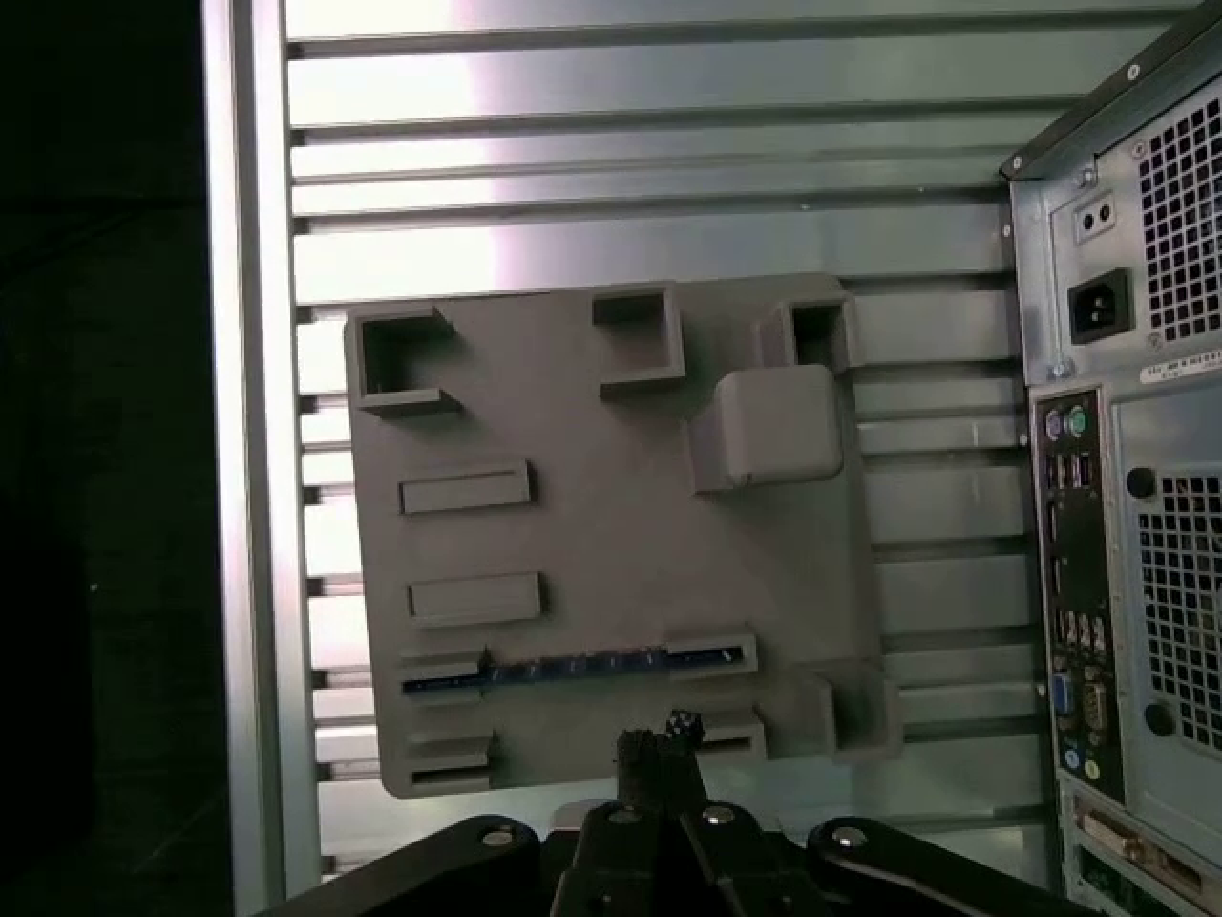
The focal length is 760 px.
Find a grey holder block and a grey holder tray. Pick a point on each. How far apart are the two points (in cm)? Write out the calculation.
Grey holder block: pixel (770, 425), depth: about 18.7 cm
Grey holder tray: pixel (613, 514), depth: about 32.3 cm
Difference in the image plane: about 4.9 cm
Depth difference = 32.3 - 18.7 = 13.6 cm
Distance = sqrt(difference in the image plane^2 + depth difference^2) = sqrt(4.9^2 + 13.6^2) = 14.5 cm
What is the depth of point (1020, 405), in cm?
33.7
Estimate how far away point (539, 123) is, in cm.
33.8
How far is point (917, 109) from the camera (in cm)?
34.1
